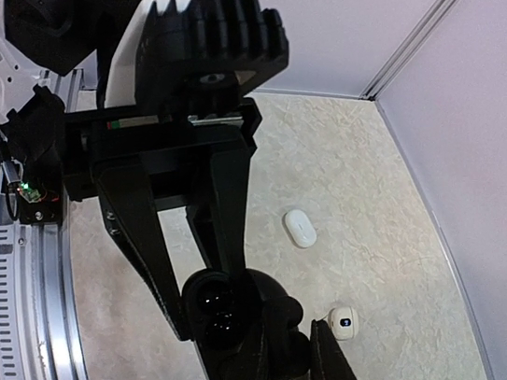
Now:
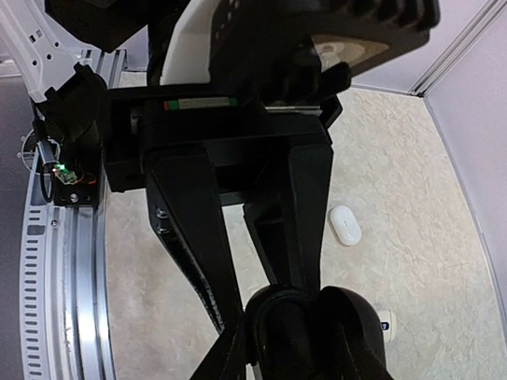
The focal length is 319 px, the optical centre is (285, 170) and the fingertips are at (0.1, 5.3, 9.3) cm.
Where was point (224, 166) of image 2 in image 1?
[160, 173]
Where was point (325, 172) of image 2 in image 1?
[243, 173]
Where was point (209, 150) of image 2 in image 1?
[143, 160]
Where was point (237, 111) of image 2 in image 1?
[167, 126]
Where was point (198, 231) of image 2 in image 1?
[138, 226]
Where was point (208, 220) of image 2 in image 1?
[146, 217]
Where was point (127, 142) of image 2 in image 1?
[80, 157]
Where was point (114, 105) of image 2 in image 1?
[67, 127]
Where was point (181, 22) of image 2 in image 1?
[115, 57]
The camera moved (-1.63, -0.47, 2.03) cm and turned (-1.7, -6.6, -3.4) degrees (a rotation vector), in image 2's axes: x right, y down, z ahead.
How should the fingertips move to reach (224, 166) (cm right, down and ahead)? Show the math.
In image 1: (160, 173)
Lens distortion: too large to triangulate
Depth by eye ~ 12.8 cm
Right of the camera = (x - centre x) * depth / focal length = (224 - 285) * 12.8 / 319 = -2.4 cm
Down from the camera = (y - centre y) * depth / focal length = (166 - 170) * 12.8 / 319 = -0.2 cm
Offset = (right, down, depth) - fingertips = (-2.4, -0.2, 12.8) - (0.1, 5.3, 9.3) = (-2.5, -5.5, 3.5) cm
Between the fingers? no
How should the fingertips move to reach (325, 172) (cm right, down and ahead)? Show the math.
In image 1: (243, 173)
Lens distortion: small
With the camera's turn undone = (243, 173) rotated by (1.7, 6.6, 3.4) degrees = (280, 162)
Parallax in x = 280 - 325 = -45 px
Pixels from centre = 280 - 285 = -5 px
Depth = (focal length * move right - pixels from centre * move ahead) / parallax = (319 * (-1.63) - (-5) * 2.03) / (-45) = (-519.97 - (-10.15)) / (-45) = -509.82 / (-45) = 11.3 cm
Right of the camera = (x - centre x) * depth / focal length = (325 - 285) * 11.3 / 319 = 1.4 cm
Down from the camera = (y - centre y) * depth / focal length = (172 - 170) * 11.3 / 319 = 0.1 cm
Offset = (right, down, depth) - fingertips = (1.4, 0.1, 11.3) - (0.1, 5.3, 9.3) = (1.3, -5.2, 2.0) cm
Between the fingers? no
